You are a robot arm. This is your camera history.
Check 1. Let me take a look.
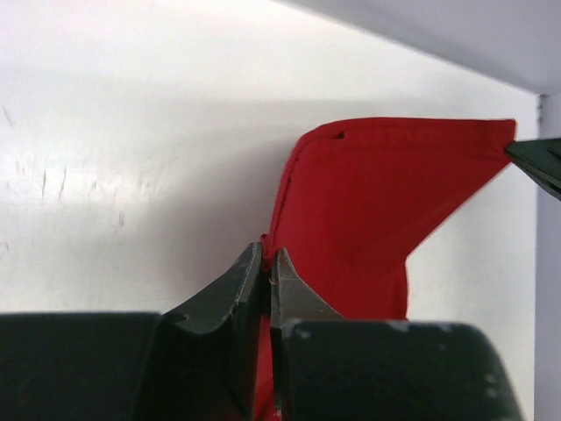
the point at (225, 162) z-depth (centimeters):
39.8
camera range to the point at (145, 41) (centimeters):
35.5
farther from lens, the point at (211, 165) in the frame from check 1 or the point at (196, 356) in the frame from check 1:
point at (211, 165) in the frame from check 1
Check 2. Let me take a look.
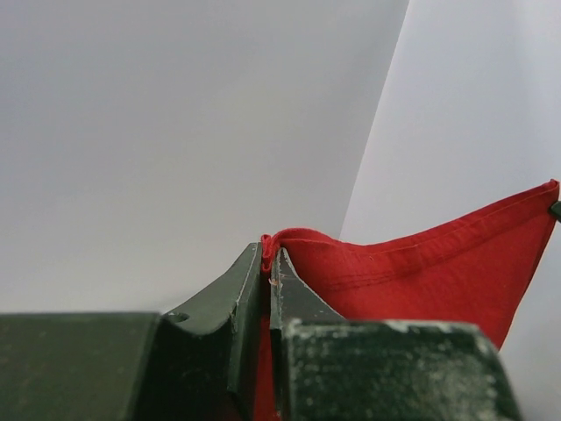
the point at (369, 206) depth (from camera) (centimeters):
113.1
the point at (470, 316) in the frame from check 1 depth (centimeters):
62.1
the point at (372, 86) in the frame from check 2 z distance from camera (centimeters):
95.6
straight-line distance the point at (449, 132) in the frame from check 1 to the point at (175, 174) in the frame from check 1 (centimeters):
29.8
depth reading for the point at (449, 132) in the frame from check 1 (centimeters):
37.0
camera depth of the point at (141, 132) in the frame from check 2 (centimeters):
65.7
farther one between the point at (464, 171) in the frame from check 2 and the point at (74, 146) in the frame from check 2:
point at (464, 171) in the frame from check 2
